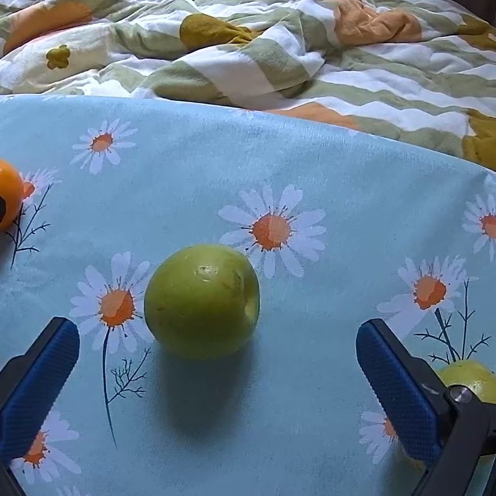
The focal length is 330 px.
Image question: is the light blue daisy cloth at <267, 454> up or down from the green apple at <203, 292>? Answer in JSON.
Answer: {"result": "down"}
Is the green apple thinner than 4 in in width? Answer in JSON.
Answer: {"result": true}
